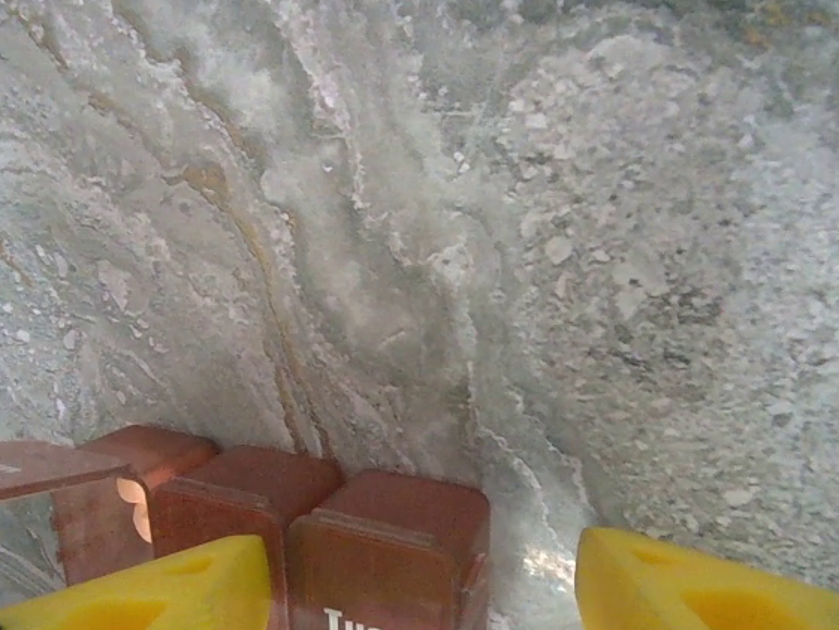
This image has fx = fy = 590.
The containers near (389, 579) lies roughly 0.010 meters from the fingertips.
